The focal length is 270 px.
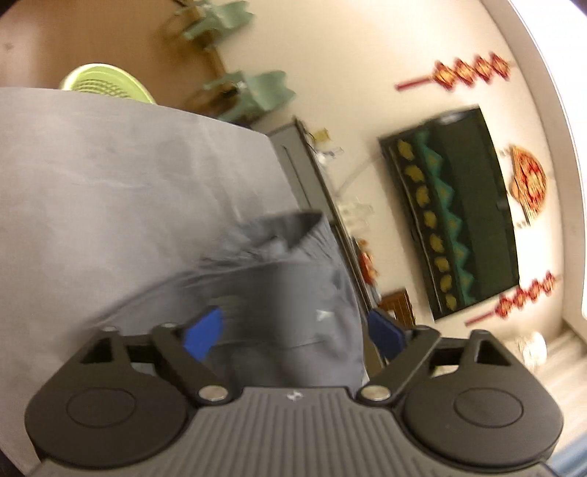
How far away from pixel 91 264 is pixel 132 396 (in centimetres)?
10.9

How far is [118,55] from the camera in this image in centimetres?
74.1

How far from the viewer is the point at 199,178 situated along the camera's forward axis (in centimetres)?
26.7

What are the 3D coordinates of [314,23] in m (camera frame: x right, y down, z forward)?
(0.141, -1.652, 1.480)

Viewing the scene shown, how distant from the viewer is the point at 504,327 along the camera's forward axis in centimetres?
201.2

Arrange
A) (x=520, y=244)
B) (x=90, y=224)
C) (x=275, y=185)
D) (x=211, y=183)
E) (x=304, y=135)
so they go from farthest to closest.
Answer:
(x=520, y=244) → (x=304, y=135) → (x=275, y=185) → (x=211, y=183) → (x=90, y=224)

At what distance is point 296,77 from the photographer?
1.65 meters

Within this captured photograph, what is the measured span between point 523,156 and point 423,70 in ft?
3.48

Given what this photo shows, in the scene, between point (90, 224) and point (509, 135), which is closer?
point (90, 224)

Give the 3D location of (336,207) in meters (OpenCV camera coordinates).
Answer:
(0.246, -0.271, 1.611)

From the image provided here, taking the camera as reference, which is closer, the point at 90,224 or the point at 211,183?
the point at 90,224

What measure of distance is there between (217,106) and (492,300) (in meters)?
2.66

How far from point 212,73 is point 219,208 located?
1.90 m

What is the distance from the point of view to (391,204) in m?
1.86

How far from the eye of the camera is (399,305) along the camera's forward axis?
207.5 cm

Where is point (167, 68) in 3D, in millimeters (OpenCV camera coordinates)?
(-666, -961, 1090)

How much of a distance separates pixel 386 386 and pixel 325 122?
1.92 metres

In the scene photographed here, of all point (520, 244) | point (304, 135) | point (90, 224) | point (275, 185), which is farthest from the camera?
point (520, 244)

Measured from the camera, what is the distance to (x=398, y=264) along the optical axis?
2.01 m

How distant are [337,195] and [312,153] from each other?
45.7 cm

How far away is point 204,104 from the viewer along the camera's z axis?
1.39 meters

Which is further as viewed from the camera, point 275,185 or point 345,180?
point 345,180

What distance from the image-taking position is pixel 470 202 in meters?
1.67
